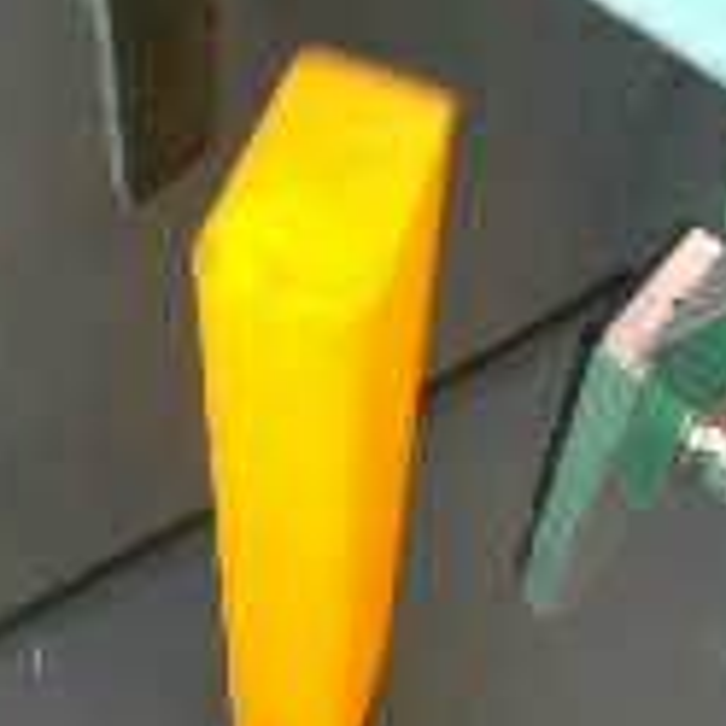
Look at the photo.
the point at 319,324 depth (from camera)	15.0cm
distance from camera to the point at 266,664	21.9cm
spatial distance the point at 266,664 to the point at 90,166	13.4cm
point-to-point distance the point at 442,664–the point at 231,617	9.5cm
the point at 84,717 depth	26.8cm
the point at 231,617 or the point at 442,664 in front	The point at 231,617
